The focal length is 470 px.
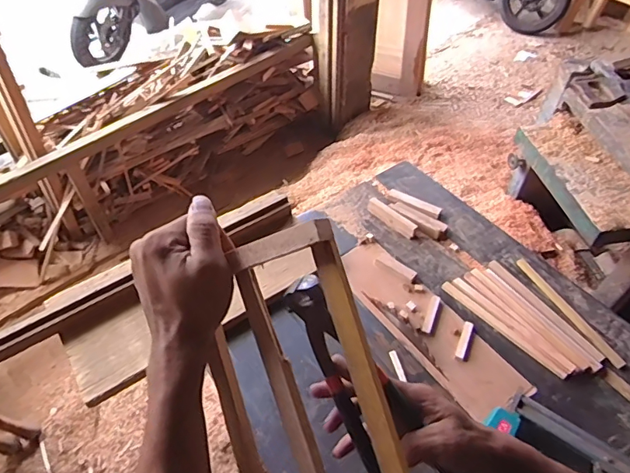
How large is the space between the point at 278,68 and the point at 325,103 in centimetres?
30.7

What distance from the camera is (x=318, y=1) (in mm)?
2254

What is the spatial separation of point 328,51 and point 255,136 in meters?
0.571

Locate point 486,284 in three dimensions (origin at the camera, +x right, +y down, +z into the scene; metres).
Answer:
(0.369, 0.102, 0.998)

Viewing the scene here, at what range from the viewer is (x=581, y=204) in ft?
4.421

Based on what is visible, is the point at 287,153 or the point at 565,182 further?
the point at 287,153

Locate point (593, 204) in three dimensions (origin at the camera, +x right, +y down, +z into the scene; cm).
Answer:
(80.6, -9.1, 133.4)

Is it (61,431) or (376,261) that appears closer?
(376,261)

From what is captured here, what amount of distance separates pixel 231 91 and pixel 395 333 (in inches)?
68.08

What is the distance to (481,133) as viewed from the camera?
268.0 cm

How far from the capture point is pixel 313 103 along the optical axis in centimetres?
268.9

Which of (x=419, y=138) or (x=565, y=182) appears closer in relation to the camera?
(x=565, y=182)

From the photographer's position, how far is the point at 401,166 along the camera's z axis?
1260 mm

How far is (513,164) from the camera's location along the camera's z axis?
6.079 ft

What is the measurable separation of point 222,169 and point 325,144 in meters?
0.675

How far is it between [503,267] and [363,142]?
1.557m

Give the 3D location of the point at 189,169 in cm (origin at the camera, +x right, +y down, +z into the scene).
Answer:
(-61.1, -32.9, 234.0)

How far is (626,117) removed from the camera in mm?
1378

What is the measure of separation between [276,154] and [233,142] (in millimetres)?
302

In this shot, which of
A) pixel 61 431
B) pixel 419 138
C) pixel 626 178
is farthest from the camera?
pixel 419 138

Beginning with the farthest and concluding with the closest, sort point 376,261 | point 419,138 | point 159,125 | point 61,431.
point 419,138, point 159,125, point 61,431, point 376,261

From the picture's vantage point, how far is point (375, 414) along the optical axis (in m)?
0.320

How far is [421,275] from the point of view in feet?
3.391
